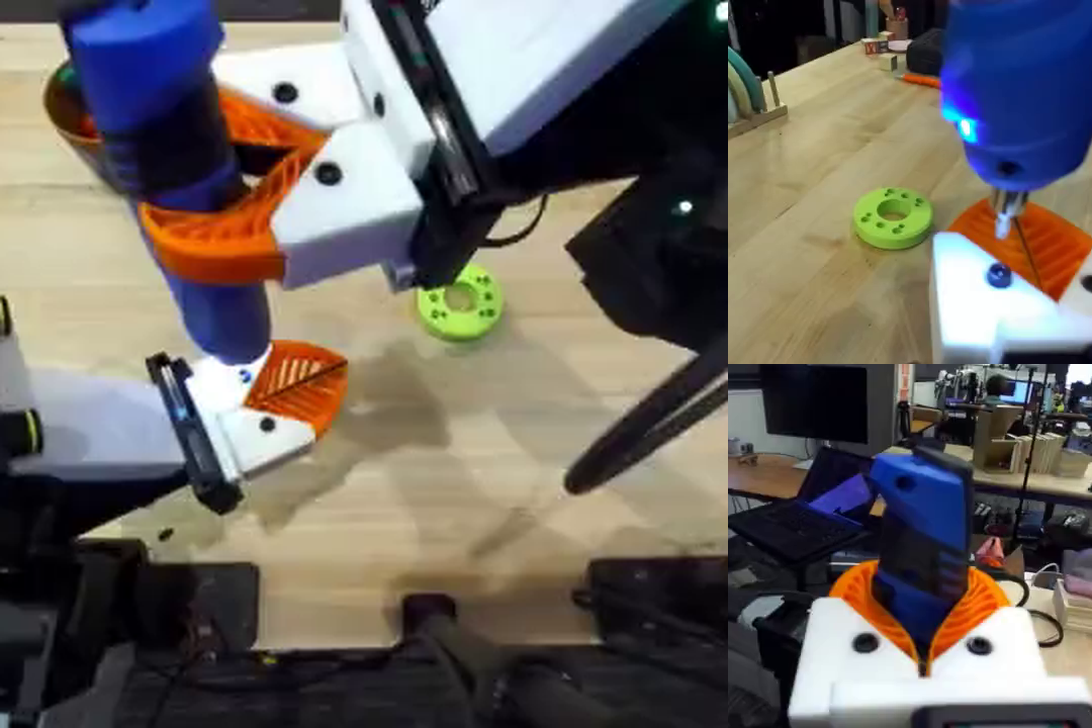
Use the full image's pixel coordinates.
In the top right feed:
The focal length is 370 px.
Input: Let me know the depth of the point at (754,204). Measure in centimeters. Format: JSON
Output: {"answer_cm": 44.5}
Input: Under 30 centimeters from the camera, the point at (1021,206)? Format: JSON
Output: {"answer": true}
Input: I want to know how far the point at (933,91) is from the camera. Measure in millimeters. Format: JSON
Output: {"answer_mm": 747}
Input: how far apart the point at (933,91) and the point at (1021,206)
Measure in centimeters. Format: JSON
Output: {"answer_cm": 63.4}
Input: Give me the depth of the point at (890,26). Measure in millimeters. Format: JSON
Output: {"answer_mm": 974}
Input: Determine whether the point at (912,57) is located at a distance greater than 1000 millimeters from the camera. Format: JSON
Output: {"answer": false}
